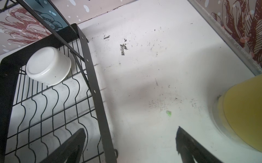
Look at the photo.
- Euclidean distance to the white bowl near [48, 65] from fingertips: 28.5 cm.
